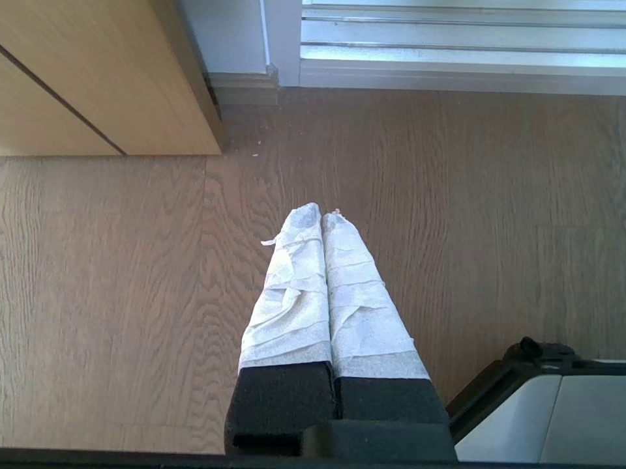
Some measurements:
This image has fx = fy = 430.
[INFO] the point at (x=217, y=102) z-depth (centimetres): 70
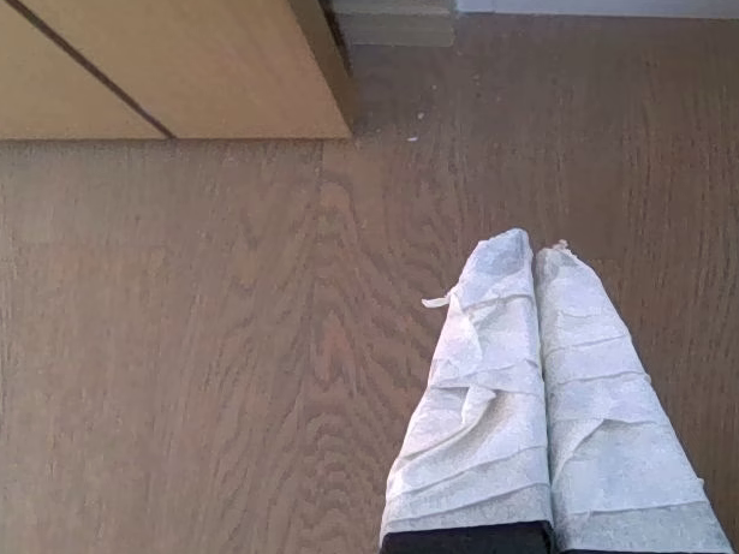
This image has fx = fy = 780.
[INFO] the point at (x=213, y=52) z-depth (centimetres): 52
